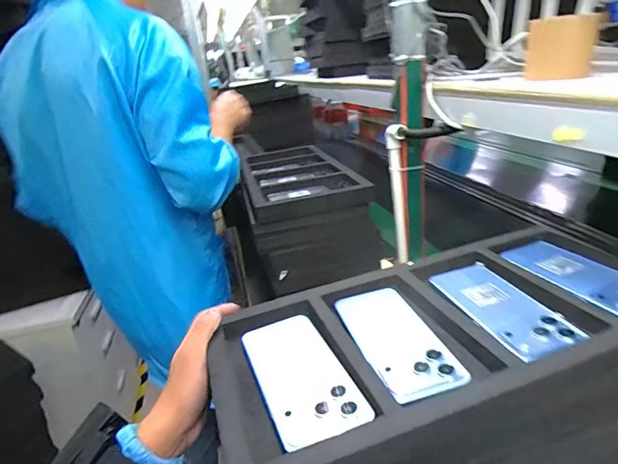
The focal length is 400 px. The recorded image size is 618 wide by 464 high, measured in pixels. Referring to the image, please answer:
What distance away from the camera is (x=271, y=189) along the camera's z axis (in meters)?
0.81

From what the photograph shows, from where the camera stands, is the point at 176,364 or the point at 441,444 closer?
the point at 441,444

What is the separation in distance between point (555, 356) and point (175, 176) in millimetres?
588

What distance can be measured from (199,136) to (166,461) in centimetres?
49.0

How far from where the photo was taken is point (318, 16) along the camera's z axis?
1.39 m

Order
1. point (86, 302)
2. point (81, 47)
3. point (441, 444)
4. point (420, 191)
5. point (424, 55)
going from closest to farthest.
point (441, 444)
point (81, 47)
point (424, 55)
point (420, 191)
point (86, 302)

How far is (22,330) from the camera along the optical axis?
1.27m

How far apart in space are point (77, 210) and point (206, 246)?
305 mm

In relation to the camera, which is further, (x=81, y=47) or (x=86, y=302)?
(x=86, y=302)

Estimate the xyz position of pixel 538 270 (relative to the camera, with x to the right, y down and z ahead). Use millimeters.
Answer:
(270, 45, 473)

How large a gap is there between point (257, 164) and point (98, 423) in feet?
2.52

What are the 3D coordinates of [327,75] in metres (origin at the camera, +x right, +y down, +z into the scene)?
(0.071, -0.592, 1.522)

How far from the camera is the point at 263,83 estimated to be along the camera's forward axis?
1643 millimetres

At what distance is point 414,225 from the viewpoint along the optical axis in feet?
2.78

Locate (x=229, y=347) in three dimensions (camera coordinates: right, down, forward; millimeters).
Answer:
(-80, 116, 404)

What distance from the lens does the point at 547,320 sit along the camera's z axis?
388 millimetres

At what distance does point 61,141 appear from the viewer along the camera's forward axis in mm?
811

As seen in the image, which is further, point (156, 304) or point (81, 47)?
point (156, 304)

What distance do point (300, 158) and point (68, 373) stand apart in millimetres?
1187

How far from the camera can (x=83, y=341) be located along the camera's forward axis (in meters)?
1.47

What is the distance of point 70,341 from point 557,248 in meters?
1.48

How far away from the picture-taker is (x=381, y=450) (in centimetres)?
28.3

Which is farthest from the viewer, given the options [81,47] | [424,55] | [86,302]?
[86,302]
